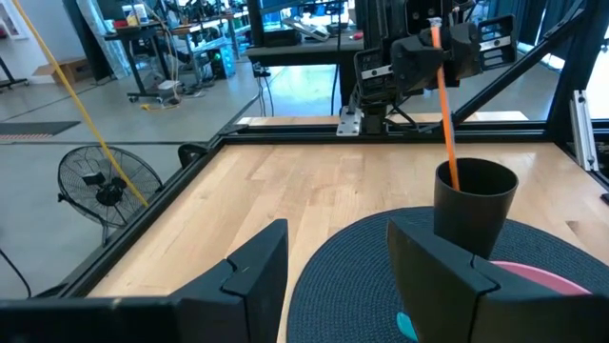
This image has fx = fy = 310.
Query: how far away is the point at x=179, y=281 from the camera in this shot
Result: 406 millimetres
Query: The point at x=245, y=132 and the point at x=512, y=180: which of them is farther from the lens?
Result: the point at x=245, y=132
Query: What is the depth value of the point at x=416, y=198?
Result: 511 millimetres
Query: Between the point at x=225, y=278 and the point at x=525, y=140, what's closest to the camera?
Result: the point at x=225, y=278
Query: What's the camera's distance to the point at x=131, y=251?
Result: 466 millimetres
